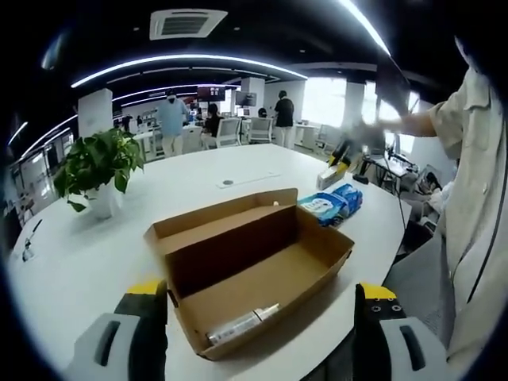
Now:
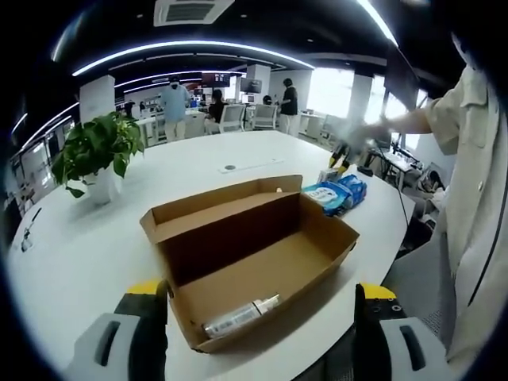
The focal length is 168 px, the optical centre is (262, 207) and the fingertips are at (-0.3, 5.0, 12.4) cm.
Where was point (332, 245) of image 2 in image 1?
[328, 254]
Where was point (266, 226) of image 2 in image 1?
[264, 239]
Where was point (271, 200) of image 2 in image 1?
[268, 213]
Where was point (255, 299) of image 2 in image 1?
[256, 308]
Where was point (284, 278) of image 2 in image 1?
[283, 287]
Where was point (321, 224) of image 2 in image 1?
[317, 234]
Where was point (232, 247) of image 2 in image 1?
[232, 259]
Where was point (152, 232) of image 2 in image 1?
[155, 247]
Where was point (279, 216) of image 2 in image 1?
[276, 228]
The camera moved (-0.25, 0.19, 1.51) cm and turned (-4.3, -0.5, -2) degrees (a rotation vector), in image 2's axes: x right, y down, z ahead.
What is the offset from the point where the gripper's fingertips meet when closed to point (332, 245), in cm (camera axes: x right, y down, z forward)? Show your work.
In image 1: (328, 254)
Lens distortion: small
With the camera's turn undone = (328, 254) rotated by (4.3, 0.5, 2) degrees = (327, 243)
Parallax in x = 327 - 332 = -5 px, too small to triangulate
Depth ≈ 30.5 cm
Right of the camera ≈ 13.9 cm
Down from the camera ≈ 7.6 cm
Offset = (right, down, depth) - fingertips = (13.9, 7.6, 30.5) - (-0.3, 5.0, 12.4) = (14.2, 2.6, 18.1) cm
Between the fingers? no
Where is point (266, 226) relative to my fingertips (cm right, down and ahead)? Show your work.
In image 1: (264, 239)
Lens distortion: small
With the camera's turn undone = (264, 239) rotated by (4.3, 0.5, 2) degrees = (265, 226)
Parallax in x = 265 - 266 = -1 px, too small to triangulate
Depth ≈ 32.3 cm
Right of the camera = (x - centre x) · depth / focal length = (266 - 262) · 32.3 / 168 = 0.8 cm
Down from the camera = (y - centre y) · depth / focal length = (226 - 207) · 32.3 / 168 = 3.7 cm
Offset = (right, down, depth) - fingertips = (0.8, 3.7, 32.3) - (-0.3, 5.0, 12.4) = (1.1, -1.3, 19.9) cm
Between the fingers? no
